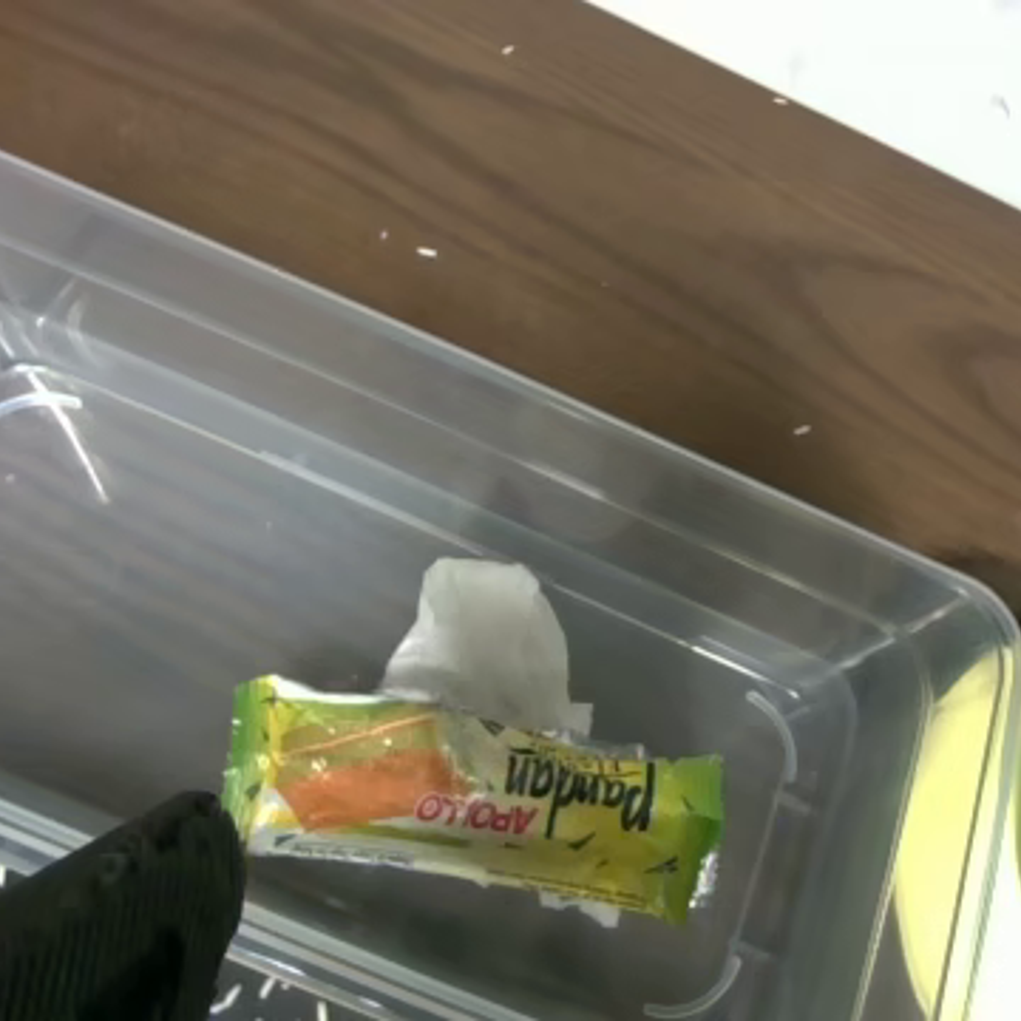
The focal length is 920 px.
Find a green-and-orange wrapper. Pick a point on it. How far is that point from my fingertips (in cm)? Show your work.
Where the fingertips would meet: pixel (639, 838), depth ≈ 9.5 cm
Green-and-orange wrapper: pixel (372, 778), depth ≈ 24.2 cm
Forward = object depth - fingertip depth = 24.2 - 9.5 = 14.7 cm
Right of the fingertips ≈ -7.2 cm
Down from the fingertips ≈ 3.6 cm
Straight-line distance = √(forward² + right² + down²) = √(14.7² + (-7.2)² + 3.6²) = 16.8 cm
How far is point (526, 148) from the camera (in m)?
0.39
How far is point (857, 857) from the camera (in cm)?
26.5
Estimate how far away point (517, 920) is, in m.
0.27
